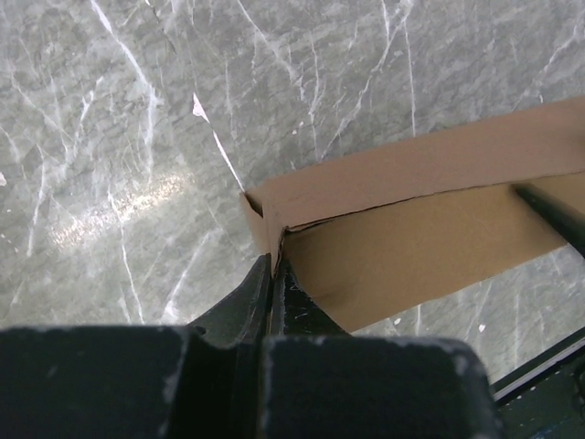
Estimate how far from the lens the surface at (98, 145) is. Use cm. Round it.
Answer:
That's 31 cm.
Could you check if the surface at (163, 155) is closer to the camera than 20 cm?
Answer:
No.
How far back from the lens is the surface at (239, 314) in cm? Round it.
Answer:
Its depth is about 9 cm.
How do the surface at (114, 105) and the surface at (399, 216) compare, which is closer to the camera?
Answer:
The surface at (399, 216) sits closer.
